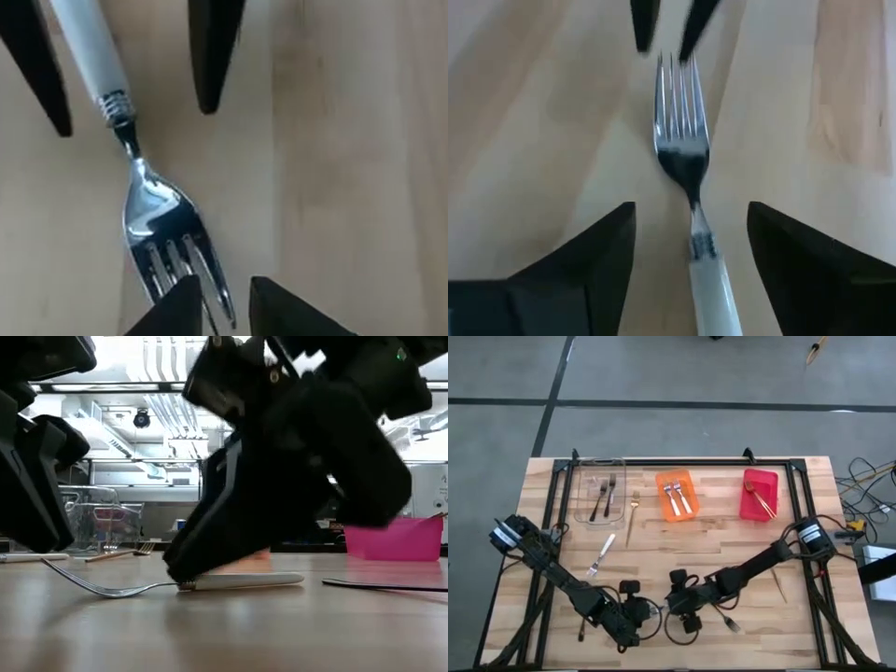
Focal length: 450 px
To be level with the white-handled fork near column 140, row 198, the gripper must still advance 1.6 inches.
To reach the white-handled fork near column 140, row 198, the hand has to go left.
